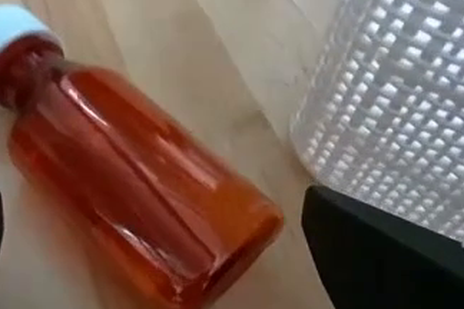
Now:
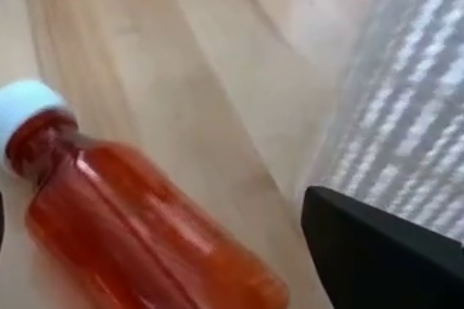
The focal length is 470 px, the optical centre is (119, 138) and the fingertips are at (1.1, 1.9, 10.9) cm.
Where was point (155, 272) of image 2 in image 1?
[146, 195]
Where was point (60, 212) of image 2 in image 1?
[45, 137]
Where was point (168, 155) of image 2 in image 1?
[157, 93]
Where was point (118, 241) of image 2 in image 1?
[105, 164]
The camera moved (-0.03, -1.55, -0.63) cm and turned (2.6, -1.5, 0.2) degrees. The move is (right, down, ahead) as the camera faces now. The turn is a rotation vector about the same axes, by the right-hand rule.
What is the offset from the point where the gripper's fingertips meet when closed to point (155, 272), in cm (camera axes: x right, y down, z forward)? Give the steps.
Match in image 1: (146, 195)
Lens distortion: small
Without the rotation = (146, 195) rotated by (-2.6, 1.5, -0.2) degrees = (159, 217)
Disparity in y = 217 − 272 = -55 px
Pixels from centre = 217 − 138 = 79 px
Depth = (focal length × move down − pixels from centre × move ahead) / disparity = (470 × (-1.55) − 79 × (-0.63)) / (-55) = (-728.5 − (-49.77)) / (-55) = -678.73 / (-55) = 12.3 cm
Right of the camera = (x − centre x) × depth / focal length = (155 − 119) × 12.3 / 470 = 0.9 cm
Down from the camera = (y − centre y) × depth / focal length = (272 − 138) × 12.3 / 470 = 3.5 cm
Offset = (right, down, depth) − fingertips = (0.9, 3.5, 12.3) − (1.1, 1.9, 10.9) = (-0.2, 1.6, 1.4) cm
Is that point where the fingertips would close? no
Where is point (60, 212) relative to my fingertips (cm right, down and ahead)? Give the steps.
Match in image 1: (45, 137)
Lens distortion: small
Without the rotation = (45, 137) rotated by (-2.6, 1.5, -0.2) degrees = (58, 159)
Disparity in y = 159 − 212 = -53 px
Pixels from centre = 159 − 138 = 21 px
Depth = (focal length × move down − pixels from centre × move ahead) / disparity = (470 × (-1.55) − 21 × (-0.63)) / (-53) = (-728.5 − (-13.23)) / (-53) = -715.27 / (-53) = 13.5 cm
Right of the camera = (x − centre x) × depth / focal length = (60 − 119) × 13.5 / 470 = -1.7 cm
Down from the camera = (y − centre y) × depth / focal length = (212 − 138) × 13.5 / 470 = 2.1 cm
Offset = (right, down, depth) − fingertips = (-1.7, 2.1, 13.5) − (1.1, 1.9, 10.9) = (-2.8, 0.2, 2.6) cm
Is that point where the fingertips would close? no
